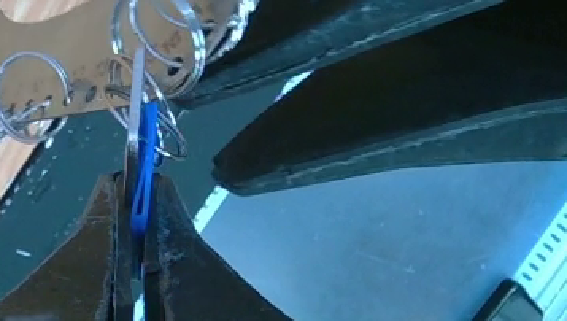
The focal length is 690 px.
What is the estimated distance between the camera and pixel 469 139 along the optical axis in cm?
16.1

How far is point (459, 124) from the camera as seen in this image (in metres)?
0.159

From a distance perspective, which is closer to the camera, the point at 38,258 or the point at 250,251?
the point at 38,258

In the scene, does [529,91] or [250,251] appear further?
[250,251]

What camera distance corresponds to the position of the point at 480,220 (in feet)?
2.059

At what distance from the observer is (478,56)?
0.559 feet

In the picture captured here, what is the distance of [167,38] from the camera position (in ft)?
0.417

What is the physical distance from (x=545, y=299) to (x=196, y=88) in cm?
65.4

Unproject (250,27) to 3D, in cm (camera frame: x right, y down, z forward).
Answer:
(-0.7, -2.8, 14.6)

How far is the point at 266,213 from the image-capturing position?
0.486m

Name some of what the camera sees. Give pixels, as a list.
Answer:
- blue key tag [145,164]

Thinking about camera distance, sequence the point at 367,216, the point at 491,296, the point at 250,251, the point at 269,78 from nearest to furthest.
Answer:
the point at 269,78
the point at 250,251
the point at 367,216
the point at 491,296

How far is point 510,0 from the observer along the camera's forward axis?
17.4 centimetres

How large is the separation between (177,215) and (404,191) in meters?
0.456

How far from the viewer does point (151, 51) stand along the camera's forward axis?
12.6 centimetres

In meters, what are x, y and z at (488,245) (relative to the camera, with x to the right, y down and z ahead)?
(0.171, 0.071, 0.647)

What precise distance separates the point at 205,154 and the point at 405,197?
0.634 feet

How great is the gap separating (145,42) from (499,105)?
78mm
